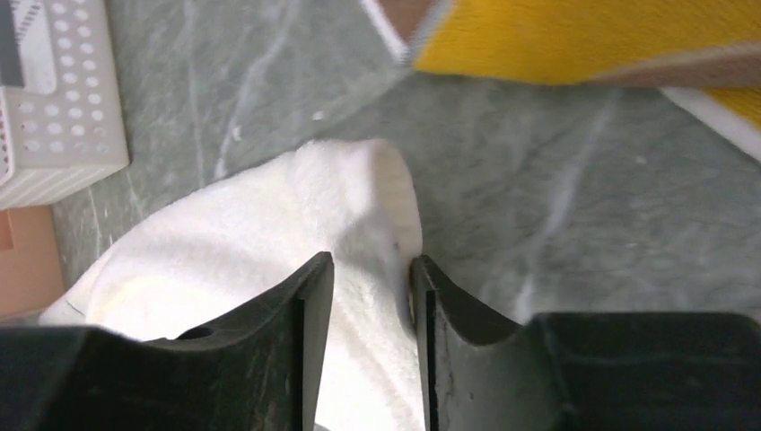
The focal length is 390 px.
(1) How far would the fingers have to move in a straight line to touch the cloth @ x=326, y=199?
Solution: 36 mm.
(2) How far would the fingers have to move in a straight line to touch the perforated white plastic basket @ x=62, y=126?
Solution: 319 mm.
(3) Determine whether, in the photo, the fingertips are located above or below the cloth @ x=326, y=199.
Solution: Below.
